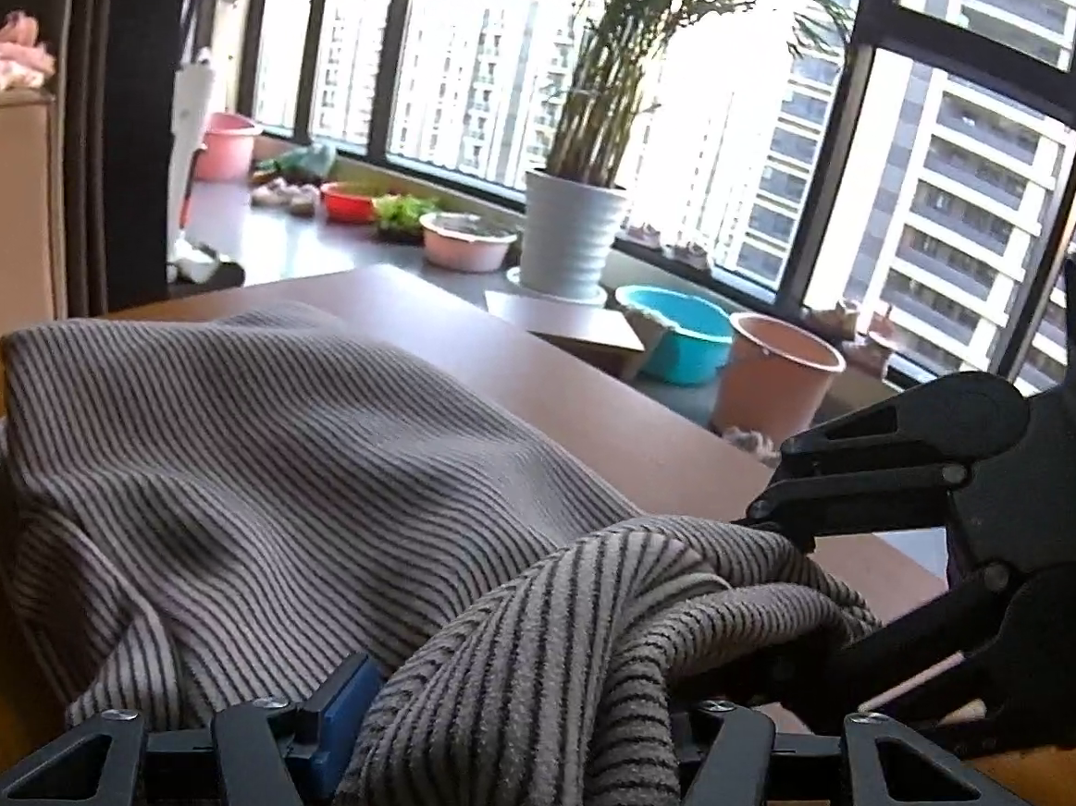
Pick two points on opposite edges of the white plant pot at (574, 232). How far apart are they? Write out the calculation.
Physical span ≈ 27.0 cm
Edge pixels: (521, 229), (611, 250)
Apparent span = √((611 − 521)² + (250 − 229)²) = 92 px
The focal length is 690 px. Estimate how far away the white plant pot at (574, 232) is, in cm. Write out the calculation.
Distance from the camera = focal length × physical span / apparent span = 690 × 27.0 / 92 = 202.5 cm
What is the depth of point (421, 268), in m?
2.24
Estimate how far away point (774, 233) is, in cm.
189.2
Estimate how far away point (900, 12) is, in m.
1.32
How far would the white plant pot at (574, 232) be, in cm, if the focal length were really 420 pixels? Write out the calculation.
Distance from the camera = focal length × physical span / apparent span = 420 × 27.0 / 92 = 123.3 cm
